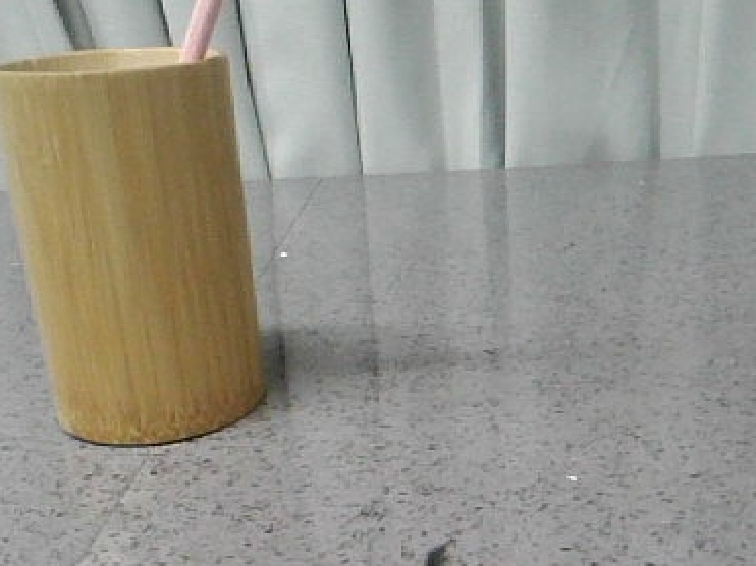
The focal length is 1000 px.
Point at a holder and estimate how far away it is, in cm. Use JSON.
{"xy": [133, 245], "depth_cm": 33.4}
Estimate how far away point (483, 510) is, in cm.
31.0
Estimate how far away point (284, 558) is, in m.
0.293
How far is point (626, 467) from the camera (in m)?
0.330
